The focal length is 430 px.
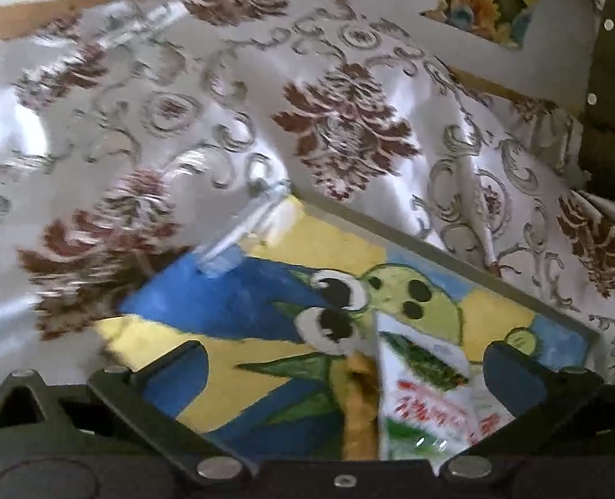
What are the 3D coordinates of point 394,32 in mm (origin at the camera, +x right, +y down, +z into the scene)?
(131, -341, 599)

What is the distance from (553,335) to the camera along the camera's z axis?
1.154 ft

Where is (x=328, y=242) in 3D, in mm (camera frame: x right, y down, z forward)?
(19, -6, 404)

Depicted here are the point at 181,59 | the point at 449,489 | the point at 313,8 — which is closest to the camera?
the point at 449,489

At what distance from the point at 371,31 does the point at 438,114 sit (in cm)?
19.4

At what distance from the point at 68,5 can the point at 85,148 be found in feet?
1.51

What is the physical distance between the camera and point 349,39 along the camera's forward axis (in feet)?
1.76

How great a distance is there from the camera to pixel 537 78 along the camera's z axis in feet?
2.68

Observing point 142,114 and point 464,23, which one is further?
point 464,23

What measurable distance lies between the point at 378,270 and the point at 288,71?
262 millimetres

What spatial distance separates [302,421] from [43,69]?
501 millimetres

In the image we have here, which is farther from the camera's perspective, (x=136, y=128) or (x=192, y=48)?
(x=192, y=48)

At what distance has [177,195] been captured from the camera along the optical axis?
1.274 feet

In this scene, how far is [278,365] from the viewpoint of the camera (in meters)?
0.30

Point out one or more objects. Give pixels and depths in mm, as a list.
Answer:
- white-and-green snack packet (421, 397): 260 mm

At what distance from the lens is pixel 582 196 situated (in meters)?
0.55

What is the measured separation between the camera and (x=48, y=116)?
1.306ft

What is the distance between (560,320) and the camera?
354 mm
